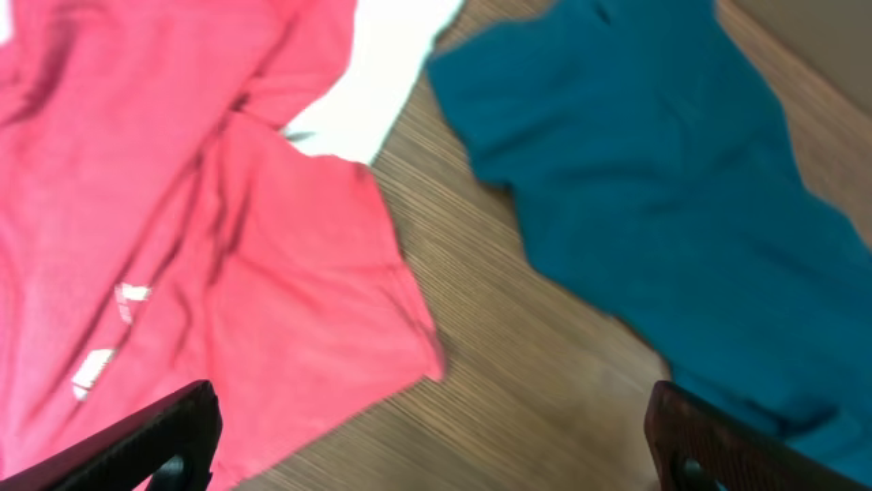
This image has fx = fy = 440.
Query: Where does the blue cloth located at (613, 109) lie vertically with respect to the gripper's line of approach, according to the wrist camera? In centimetres, please.
Result: Up by 2.9 centimetres.
Query: How far in front of the tool tip does the blue cloth sit along the gripper's axis, ignoring sideways offset? In centimetres, please.
Result: About 20.7 centimetres.
Query: gripper has to go left to reach the blue cloth? Answer yes or no.
Result: No.
